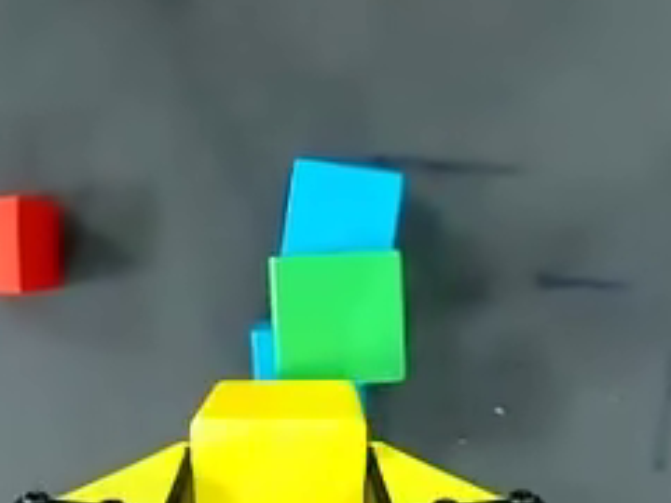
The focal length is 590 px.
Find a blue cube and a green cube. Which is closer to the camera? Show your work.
Blue cube: at (342, 202), depth ≈ 16.0 cm
Green cube: at (334, 300), depth ≈ 13.0 cm
Compare the depths: 13.0 < 16.0
Answer: green cube
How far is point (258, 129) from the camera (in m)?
0.190
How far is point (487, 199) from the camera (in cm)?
18.8
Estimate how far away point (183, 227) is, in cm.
19.1
